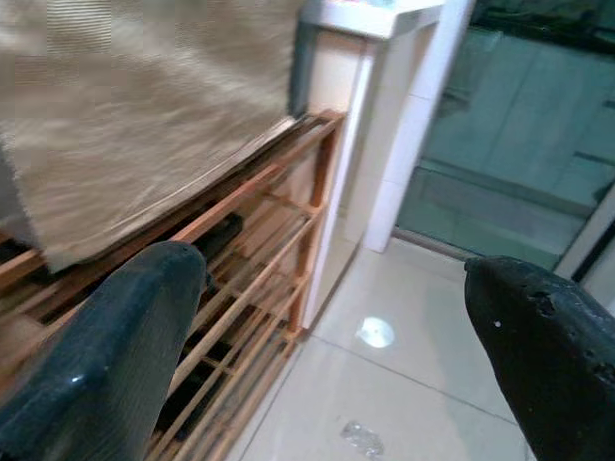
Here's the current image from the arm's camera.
Between the surface at <344, 433> and the surface at <510, 338>, the nearer to the camera turns out to be the surface at <510, 338>.
Between the surface at <306, 231> and the surface at <377, 171>, the nearer to the camera turns out to be the surface at <306, 231>.
Between the surface at <562, 19> and the surface at <530, 272>, the nearer to the camera turns out to be the surface at <530, 272>.
From where the picture was taken, the surface at <221, 184> is about 44 cm away.
The actual distance between the surface at <344, 433> and the surface at <530, 272> is close to 89 cm.
